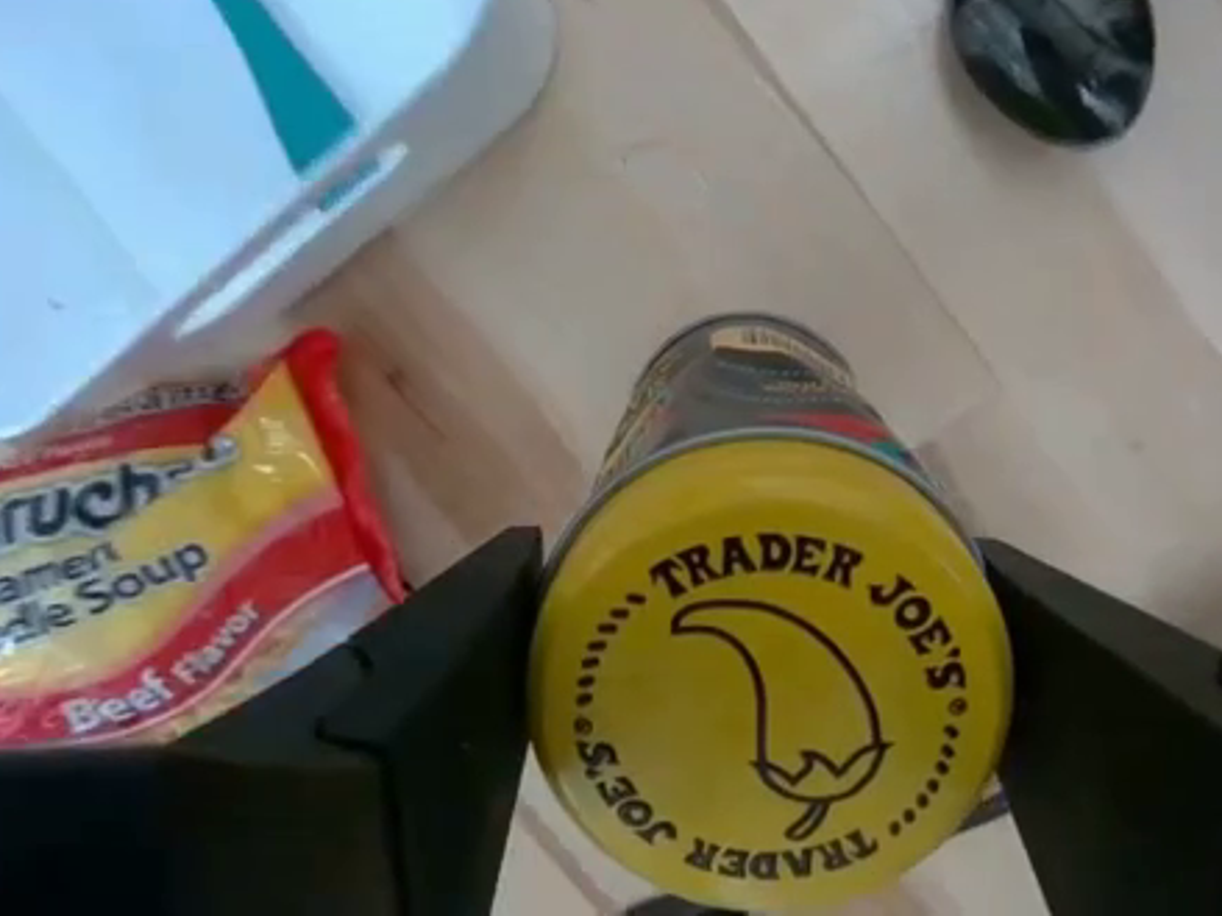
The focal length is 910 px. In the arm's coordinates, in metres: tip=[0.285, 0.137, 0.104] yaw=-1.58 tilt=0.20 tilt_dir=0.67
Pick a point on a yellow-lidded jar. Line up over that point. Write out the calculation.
Yellow-lidded jar: pixel (761, 672)
Where the gripper would land: (758, 569)
Offset right in the image ≈ 0.001 m
Offset up in the image ≈ 0.000 m
Image right, in the arm's axes = (cos(yaw), sin(yaw)) = (cos(-1.58), sin(-1.58)) = (-0.009, -1.000)
Image up, in the arm's axes = (-sin(yaw), cos(yaw)) = (1.000, -0.009)
Move = offset right · image right + offset up · image up = 0.001 · (-0.009, -1.000) + 0.000 · (1.000, -0.009) = (0.000, -0.001) m
Target = tip + move = (0.285, 0.137) + (0.000, -0.001) = (0.285, 0.136) m
Distance to move = √(0.000² + (-0.001)²) = 0.001 m
Lined up before the move (within 0.02 m)? 0.001 < 0.02, so yes
